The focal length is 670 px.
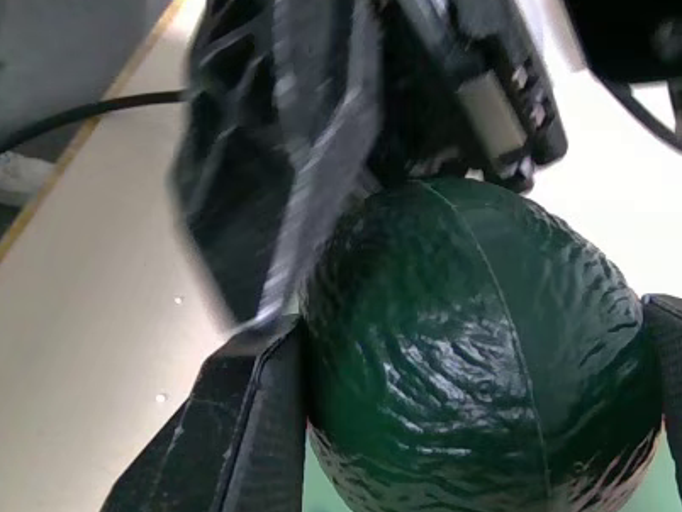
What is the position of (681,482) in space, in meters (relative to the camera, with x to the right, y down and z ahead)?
(0.046, 0.030, 0.084)

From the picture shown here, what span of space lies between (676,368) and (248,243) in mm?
58

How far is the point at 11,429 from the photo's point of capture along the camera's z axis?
0.20 m

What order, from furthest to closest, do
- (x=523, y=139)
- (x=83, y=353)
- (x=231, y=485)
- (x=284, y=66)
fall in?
(x=83, y=353), (x=523, y=139), (x=284, y=66), (x=231, y=485)

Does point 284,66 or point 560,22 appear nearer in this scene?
point 284,66

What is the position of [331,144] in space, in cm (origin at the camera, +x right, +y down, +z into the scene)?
(-0.1, -1.3, 8.0)

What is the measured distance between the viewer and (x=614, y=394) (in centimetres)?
8.1

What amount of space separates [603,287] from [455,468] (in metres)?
0.03

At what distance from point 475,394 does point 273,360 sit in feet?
0.08

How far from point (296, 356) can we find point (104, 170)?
0.672 feet

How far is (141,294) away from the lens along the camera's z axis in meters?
0.24

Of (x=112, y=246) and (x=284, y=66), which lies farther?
(x=112, y=246)

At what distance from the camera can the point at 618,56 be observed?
135mm

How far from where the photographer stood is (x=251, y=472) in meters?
0.07

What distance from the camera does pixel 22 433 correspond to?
196mm

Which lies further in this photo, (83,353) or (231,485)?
(83,353)

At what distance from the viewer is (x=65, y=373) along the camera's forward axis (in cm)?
21.1

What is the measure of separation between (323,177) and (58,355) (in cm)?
16.6

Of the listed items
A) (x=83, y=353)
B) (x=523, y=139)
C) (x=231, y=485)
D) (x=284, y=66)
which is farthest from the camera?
(x=83, y=353)

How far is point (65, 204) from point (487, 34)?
0.623ft

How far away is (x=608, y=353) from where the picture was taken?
0.272ft

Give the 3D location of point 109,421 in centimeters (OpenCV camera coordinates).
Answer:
(-6.8, 4.9, 20.3)

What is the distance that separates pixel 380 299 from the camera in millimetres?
88
